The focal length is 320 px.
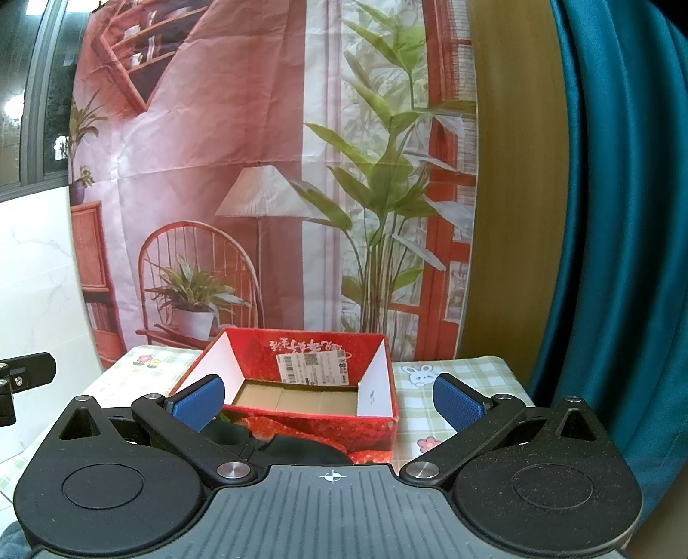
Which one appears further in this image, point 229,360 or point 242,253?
point 242,253

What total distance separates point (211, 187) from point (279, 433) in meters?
0.637

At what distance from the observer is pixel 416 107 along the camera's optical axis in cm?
59.8

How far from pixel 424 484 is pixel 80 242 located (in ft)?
4.123

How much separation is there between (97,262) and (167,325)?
36.0cm

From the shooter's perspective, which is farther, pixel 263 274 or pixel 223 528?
pixel 263 274

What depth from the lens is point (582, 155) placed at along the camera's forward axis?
1.767ft

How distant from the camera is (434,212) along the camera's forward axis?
0.676m

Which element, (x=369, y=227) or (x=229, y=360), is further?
(x=369, y=227)

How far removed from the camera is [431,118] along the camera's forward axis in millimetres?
602

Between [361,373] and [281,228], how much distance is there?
0.390m

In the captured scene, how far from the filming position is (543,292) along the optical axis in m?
0.748

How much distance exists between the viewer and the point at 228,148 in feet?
2.333

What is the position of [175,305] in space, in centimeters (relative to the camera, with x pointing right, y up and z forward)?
(-47.1, -1.5, 89.4)

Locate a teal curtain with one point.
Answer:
(624, 258)

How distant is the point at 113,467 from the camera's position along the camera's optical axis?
0.048 m

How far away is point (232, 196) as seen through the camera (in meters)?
0.754

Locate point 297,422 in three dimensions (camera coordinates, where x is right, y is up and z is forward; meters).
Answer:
(-0.043, -0.152, 0.383)
